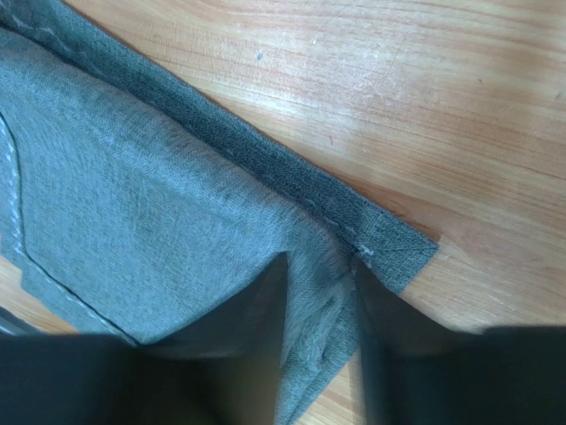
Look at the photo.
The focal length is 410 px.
Of pixel <432, 38> and pixel <333, 340>, is the latter farther from the camera? Reply YES or NO.
Answer: YES
Between pixel <78, 214> and pixel <50, 85>, what's closest to the camera?
Answer: pixel <50, 85>
Give the depth of pixel <151, 108> relative to the camera. A rough figure will do. Don't use digits.
Answer: twenty centimetres
